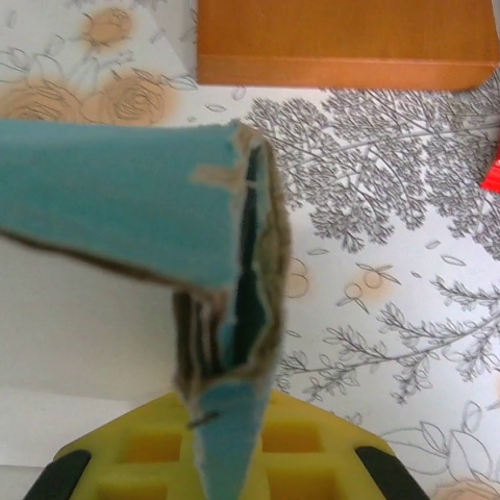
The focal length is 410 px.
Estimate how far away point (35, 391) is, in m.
0.133
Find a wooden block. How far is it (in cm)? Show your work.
Location: (360, 44)
Edges: (198, 45), (498, 45)
Size in the image = 498 - 198 = 300 px
Physical size ~ 11.8 cm
Distance from the camera = focal length * physical size / size in the image = 410 * 11.8 / 300 = 16.1 cm
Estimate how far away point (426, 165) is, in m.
0.166
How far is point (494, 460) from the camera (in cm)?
14.0
